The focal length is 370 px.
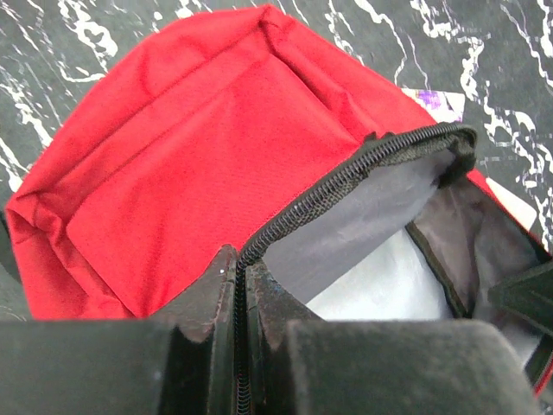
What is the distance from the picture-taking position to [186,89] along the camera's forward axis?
1.067 ft

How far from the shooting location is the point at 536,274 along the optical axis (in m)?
0.270

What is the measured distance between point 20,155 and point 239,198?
0.688ft

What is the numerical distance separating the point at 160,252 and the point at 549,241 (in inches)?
16.38

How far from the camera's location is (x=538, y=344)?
0.290 meters

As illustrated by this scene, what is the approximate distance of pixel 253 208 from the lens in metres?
0.331

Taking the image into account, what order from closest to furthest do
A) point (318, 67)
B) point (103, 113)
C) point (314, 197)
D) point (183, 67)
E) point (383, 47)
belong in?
point (314, 197) → point (103, 113) → point (183, 67) → point (318, 67) → point (383, 47)

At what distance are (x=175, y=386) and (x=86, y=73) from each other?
0.378 m

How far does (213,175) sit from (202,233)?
5.1 cm

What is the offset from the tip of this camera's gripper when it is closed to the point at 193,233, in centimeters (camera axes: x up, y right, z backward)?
(-0.3, -5.8, -17.4)

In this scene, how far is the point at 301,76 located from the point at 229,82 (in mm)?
66

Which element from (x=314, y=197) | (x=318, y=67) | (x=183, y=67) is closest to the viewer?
(x=314, y=197)

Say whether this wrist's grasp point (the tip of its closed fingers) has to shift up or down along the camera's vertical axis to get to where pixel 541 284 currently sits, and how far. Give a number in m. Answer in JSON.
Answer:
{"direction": "down", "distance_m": 0.034}

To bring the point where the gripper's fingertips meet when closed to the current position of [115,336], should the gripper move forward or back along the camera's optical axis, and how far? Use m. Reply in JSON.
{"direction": "back", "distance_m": 0.117}

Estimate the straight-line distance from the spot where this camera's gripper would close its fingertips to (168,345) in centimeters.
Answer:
11.4

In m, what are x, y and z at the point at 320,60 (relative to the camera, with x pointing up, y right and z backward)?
(0.132, 0.039, -0.342)

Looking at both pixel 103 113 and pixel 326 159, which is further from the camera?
pixel 326 159

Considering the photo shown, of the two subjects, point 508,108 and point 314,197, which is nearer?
point 314,197

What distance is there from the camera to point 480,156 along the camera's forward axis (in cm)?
41.9

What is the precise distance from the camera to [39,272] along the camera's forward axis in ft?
0.952

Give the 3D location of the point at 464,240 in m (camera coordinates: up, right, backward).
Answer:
(-0.030, 0.166, -0.345)

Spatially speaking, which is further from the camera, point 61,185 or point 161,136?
point 161,136

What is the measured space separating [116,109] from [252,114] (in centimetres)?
11.8

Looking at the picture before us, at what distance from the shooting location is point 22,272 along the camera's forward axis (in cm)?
28.5

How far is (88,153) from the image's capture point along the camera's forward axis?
301mm

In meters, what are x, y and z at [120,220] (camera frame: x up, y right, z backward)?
(-0.011, -0.132, -0.306)

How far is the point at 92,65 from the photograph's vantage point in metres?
0.344
